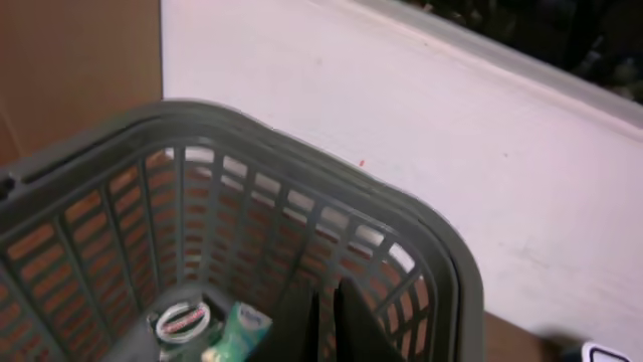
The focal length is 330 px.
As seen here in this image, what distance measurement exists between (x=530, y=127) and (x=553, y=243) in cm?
18.8

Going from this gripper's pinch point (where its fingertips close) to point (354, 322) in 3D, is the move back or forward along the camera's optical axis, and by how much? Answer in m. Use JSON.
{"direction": "back", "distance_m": 0.027}

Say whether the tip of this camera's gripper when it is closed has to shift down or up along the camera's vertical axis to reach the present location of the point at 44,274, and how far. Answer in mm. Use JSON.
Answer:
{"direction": "down", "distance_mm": 29}

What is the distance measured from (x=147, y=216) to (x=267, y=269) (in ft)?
0.45

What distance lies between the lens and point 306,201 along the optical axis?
0.987 feet

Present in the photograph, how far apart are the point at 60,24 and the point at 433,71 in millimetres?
430

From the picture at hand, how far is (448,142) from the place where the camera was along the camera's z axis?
0.43m

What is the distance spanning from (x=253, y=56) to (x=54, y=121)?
0.27 m

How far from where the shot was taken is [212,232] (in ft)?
1.19

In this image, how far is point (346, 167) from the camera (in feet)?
0.94

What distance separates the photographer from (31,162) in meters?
0.20

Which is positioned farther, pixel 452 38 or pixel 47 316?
pixel 452 38

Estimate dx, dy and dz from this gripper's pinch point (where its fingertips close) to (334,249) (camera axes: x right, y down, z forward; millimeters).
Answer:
(11, 33, 224)

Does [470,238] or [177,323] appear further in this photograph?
[470,238]

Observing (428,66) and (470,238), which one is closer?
(428,66)

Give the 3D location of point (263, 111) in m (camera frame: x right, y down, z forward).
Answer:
(-0.091, -0.107, 0.496)

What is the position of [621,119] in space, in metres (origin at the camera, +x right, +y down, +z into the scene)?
(0.327, -0.069, 0.354)

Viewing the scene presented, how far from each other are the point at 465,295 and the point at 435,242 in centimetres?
4.7

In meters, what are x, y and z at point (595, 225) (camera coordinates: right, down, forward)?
(0.359, 0.058, 0.426)

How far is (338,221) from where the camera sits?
0.985 feet

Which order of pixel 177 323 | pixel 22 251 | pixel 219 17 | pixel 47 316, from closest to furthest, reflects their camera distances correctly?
pixel 22 251
pixel 47 316
pixel 177 323
pixel 219 17

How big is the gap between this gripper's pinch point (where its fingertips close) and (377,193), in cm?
18.9

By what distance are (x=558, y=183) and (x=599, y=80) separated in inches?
4.99

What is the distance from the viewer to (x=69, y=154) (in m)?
0.21

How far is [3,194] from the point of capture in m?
0.18

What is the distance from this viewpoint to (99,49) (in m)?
0.42

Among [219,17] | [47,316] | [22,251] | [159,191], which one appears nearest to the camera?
[22,251]
